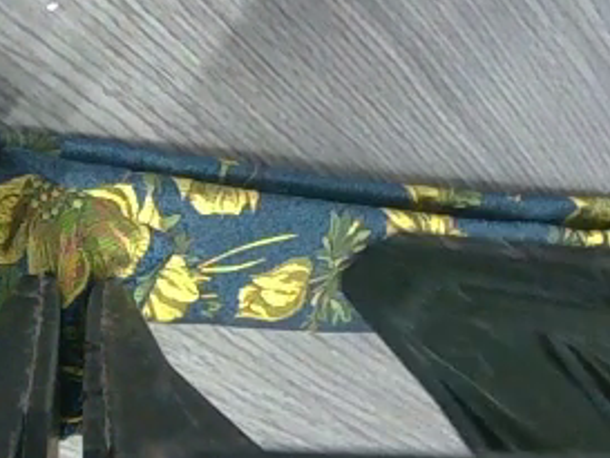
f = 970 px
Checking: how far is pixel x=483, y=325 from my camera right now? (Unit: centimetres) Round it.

17

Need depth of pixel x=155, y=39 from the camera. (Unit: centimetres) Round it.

20

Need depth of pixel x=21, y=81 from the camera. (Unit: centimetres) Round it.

18

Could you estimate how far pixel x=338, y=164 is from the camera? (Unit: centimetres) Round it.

25

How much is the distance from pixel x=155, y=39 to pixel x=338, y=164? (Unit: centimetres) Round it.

7

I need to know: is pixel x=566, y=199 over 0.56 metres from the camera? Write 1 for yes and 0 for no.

0

